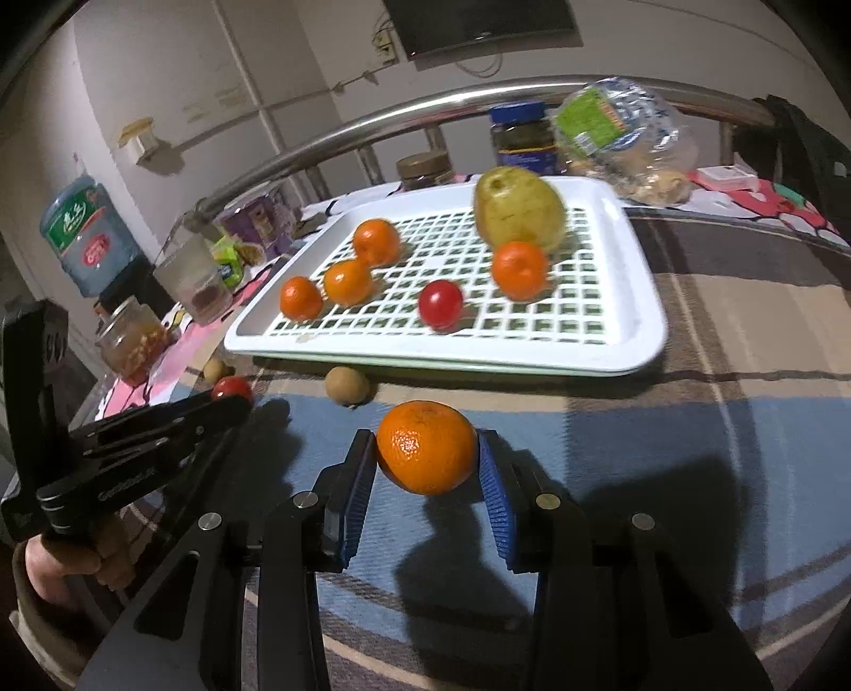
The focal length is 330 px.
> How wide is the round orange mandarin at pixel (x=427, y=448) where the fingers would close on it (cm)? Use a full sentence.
The true width of the round orange mandarin at pixel (x=427, y=448) is 3.6 centimeters.
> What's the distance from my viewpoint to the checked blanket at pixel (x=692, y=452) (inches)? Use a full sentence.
Seen from the camera, the checked blanket at pixel (x=692, y=452) lies at a depth of 4.4 inches.
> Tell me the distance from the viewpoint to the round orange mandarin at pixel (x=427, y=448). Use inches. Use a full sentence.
The round orange mandarin at pixel (x=427, y=448) has a depth from the camera of 4.2 inches.
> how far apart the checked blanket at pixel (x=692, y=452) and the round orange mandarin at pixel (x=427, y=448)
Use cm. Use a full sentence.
As the crow flies, the checked blanket at pixel (x=692, y=452) to the round orange mandarin at pixel (x=427, y=448) is 12.7 centimeters.
